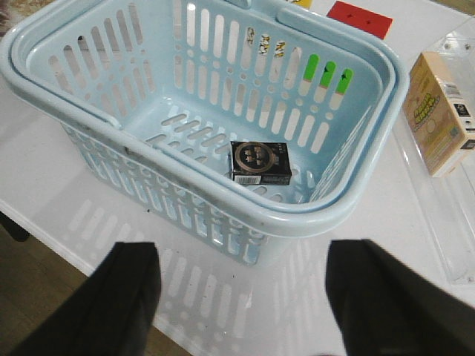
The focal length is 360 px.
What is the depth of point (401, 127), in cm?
53.4
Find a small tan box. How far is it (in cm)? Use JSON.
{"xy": [438, 113], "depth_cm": 46.7}
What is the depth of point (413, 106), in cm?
51.9
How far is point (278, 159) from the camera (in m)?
0.45
